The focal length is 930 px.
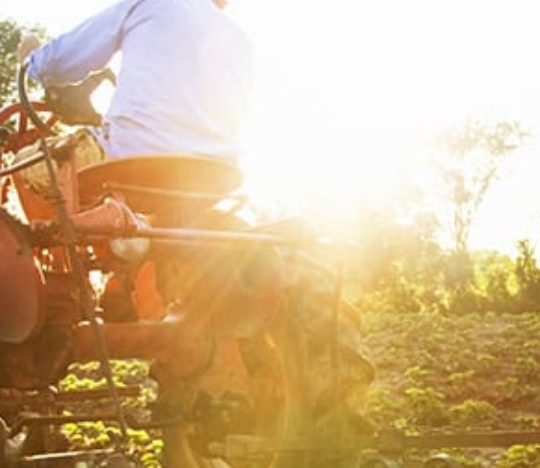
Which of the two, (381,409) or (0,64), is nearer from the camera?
(381,409)

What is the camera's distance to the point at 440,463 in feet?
12.5

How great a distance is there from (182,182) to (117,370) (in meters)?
6.91

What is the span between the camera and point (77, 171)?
315 cm

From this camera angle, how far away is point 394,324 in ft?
65.1

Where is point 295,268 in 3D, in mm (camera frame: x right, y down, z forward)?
(95, 132, 3569)

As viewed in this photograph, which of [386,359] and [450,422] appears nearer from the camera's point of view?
[450,422]

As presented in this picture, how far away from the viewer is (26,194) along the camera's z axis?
12.6 feet

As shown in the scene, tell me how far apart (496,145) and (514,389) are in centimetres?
4655

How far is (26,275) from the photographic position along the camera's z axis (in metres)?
3.01

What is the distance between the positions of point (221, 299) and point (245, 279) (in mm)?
169

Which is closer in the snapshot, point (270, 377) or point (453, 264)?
point (270, 377)

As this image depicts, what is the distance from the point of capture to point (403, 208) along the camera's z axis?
51600 millimetres

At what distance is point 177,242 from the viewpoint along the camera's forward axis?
3191 millimetres

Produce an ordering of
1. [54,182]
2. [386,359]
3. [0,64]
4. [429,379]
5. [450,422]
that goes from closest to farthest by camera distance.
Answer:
[54,182] < [450,422] < [429,379] < [386,359] < [0,64]

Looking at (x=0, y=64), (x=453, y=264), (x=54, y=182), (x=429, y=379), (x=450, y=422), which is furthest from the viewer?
(x=453, y=264)

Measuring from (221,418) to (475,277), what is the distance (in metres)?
46.0

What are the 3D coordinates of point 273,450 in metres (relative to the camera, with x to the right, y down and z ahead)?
(0.02, 0.75, 3.21)

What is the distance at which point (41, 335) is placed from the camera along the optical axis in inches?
130

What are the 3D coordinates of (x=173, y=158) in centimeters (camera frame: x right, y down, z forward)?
(-34, -26, 332)

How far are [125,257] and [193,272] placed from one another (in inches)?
27.5

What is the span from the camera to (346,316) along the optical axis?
3.93 metres

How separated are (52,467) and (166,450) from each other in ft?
2.20
